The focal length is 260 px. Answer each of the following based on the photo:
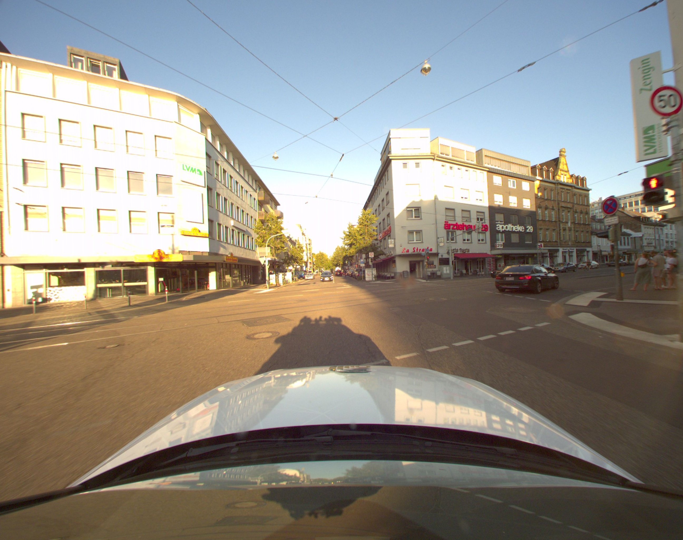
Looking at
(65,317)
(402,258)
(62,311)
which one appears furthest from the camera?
(402,258)

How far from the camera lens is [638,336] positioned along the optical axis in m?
4.99

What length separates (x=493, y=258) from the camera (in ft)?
129

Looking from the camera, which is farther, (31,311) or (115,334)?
(31,311)

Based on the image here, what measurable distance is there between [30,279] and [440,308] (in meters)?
25.9

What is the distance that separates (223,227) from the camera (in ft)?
88.1

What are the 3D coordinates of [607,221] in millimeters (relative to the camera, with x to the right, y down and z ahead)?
(9579, -1692, 9366)

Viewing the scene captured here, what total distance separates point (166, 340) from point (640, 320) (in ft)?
36.8

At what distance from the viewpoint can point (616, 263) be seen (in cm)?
914

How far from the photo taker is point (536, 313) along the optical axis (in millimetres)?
7536

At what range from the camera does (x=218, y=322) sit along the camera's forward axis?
776 cm

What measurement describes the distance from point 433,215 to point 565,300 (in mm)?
25801

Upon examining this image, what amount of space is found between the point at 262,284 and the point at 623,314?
35.0 meters

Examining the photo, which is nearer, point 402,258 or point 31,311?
point 31,311

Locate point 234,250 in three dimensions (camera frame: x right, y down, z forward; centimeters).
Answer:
(-1294, -202, 2959)

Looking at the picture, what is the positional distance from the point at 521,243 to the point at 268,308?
45944 millimetres

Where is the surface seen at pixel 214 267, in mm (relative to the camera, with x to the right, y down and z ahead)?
(-12696, -97, 24676)

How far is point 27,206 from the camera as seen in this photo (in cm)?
1727

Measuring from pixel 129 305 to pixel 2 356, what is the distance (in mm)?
12123

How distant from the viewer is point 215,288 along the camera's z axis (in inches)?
968

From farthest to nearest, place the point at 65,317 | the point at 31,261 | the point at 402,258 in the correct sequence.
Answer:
the point at 402,258, the point at 31,261, the point at 65,317

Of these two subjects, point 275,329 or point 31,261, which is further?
point 31,261

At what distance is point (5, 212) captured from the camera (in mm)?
16767
